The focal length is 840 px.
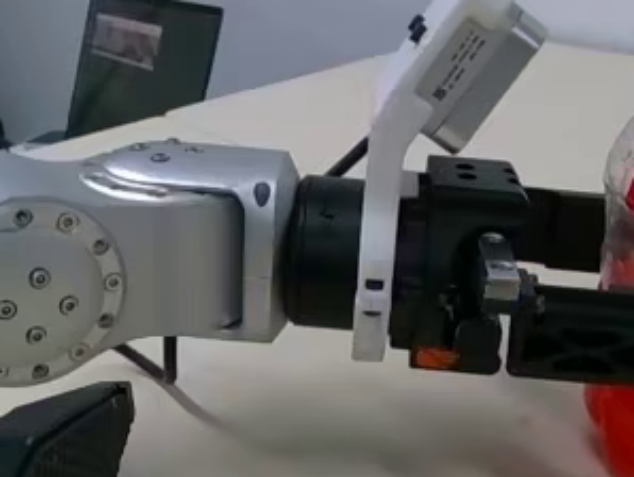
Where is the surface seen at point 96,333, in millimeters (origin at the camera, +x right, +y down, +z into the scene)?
(-59, 25, 223)

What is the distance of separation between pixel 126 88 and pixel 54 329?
0.838m

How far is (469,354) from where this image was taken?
0.235 meters

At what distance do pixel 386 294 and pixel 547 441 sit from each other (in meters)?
0.114

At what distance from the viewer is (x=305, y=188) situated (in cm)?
25.0

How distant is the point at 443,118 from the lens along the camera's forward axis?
8.91 inches

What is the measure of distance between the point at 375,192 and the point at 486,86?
0.132 ft

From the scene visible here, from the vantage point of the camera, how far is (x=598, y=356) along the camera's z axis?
0.220 meters

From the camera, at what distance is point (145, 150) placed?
245 mm

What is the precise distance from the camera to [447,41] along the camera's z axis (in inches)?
8.48

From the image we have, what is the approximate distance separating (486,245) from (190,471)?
5.89 inches

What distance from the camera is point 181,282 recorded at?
9.14 inches

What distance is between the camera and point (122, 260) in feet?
0.727

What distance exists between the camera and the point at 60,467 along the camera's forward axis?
0.077m

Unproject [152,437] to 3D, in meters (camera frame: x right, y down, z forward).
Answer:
(-0.066, 0.080, 0.330)

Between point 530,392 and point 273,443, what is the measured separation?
10.5 centimetres

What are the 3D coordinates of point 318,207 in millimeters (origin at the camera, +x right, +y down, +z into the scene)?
(0, -8, 243)
